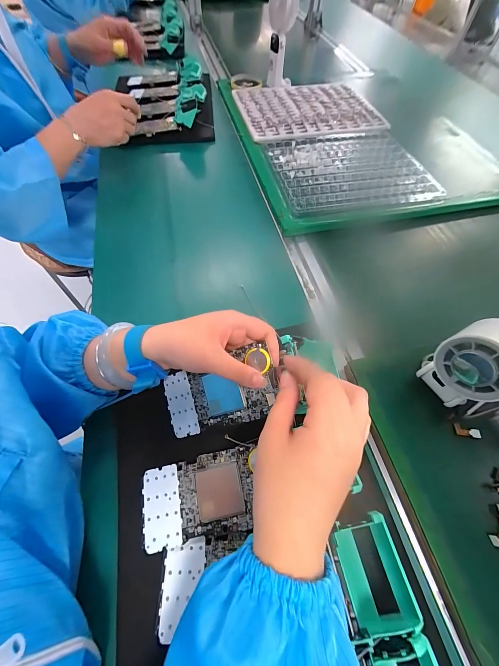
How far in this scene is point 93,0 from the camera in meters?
1.058

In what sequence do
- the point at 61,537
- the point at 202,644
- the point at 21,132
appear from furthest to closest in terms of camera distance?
the point at 21,132, the point at 61,537, the point at 202,644

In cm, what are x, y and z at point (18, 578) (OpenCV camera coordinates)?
(-14.2, 15.1, 16.5)

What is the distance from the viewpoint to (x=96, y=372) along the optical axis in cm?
26.8

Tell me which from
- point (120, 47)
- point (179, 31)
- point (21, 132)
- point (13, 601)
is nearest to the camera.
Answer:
point (13, 601)

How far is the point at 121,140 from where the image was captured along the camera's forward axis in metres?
0.474

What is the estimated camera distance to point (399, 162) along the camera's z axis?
53.5 centimetres

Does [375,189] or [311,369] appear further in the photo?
[375,189]

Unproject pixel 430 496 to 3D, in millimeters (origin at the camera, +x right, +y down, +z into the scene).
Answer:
(171, 154, 254)

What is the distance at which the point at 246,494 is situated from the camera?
24.8cm

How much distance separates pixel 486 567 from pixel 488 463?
0.088 metres

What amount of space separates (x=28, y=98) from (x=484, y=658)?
89.9cm

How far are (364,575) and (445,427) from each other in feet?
0.536

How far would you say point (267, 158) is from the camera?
1.820ft

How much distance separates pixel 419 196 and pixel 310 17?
1381mm

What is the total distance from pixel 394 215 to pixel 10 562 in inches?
24.79

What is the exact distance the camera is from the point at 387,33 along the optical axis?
179.9cm

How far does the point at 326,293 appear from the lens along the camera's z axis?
464mm

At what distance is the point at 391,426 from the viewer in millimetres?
286

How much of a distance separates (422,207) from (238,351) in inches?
18.27

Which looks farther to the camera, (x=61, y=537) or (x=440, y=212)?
(x=440, y=212)

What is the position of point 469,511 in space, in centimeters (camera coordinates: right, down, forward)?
(20.4, 16.5, 24.9)

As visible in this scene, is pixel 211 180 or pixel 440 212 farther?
pixel 211 180
